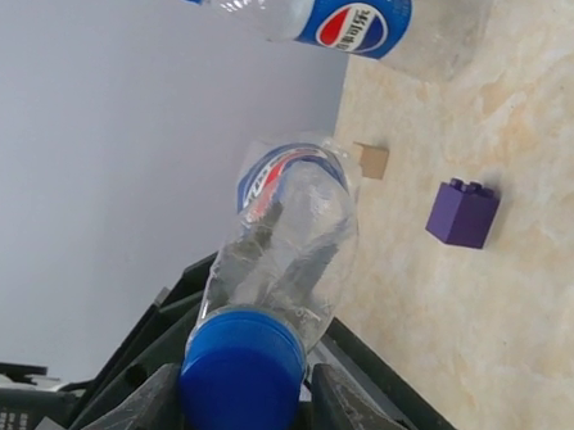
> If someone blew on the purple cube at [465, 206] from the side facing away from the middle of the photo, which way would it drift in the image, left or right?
left
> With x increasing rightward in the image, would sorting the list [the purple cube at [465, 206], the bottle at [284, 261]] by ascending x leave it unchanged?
no
